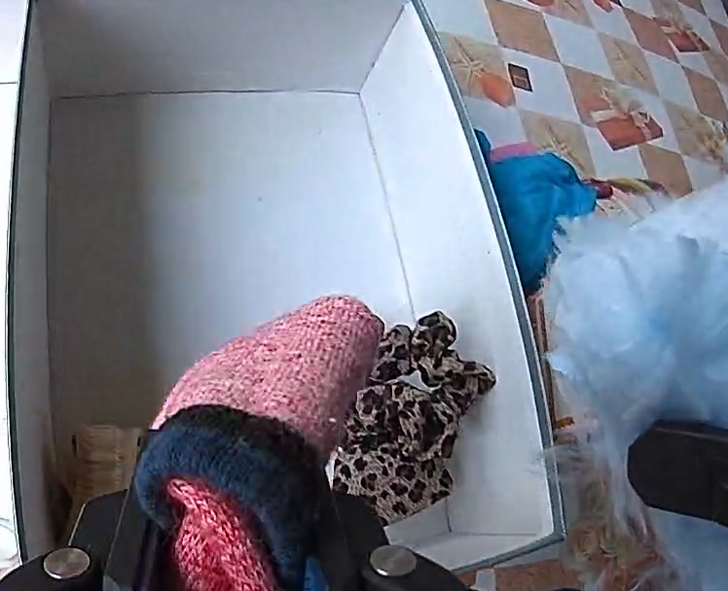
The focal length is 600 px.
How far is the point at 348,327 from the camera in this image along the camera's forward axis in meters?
0.11

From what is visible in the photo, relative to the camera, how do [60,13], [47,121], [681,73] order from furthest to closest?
1. [681,73]
2. [47,121]
3. [60,13]

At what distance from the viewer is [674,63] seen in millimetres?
555

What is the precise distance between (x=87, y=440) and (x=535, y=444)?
0.19 meters

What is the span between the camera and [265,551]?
78mm

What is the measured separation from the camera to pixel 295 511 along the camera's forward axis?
0.265ft

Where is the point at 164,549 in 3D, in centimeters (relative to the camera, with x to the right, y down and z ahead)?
(-2.9, 3.9, 8.1)

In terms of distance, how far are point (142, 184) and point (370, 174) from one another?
136mm

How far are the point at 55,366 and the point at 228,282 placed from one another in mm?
99

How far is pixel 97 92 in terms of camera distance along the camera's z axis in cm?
31.3

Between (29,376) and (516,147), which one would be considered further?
(516,147)

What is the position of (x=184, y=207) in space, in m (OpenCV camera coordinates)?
(-0.096, -0.048, 0.311)

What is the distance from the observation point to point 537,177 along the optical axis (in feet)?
1.06

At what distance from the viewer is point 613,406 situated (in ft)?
0.36

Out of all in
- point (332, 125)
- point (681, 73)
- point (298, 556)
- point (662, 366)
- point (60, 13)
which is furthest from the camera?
point (681, 73)

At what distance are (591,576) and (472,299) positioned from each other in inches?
7.67

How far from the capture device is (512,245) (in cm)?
32.5

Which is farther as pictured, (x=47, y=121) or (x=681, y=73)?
(x=681, y=73)

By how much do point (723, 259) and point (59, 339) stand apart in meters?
0.27

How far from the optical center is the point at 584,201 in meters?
0.32

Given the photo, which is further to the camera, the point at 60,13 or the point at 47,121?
the point at 47,121

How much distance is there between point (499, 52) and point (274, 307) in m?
0.29

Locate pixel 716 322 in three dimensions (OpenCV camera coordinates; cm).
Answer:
(6.8, 0.5, 9.9)
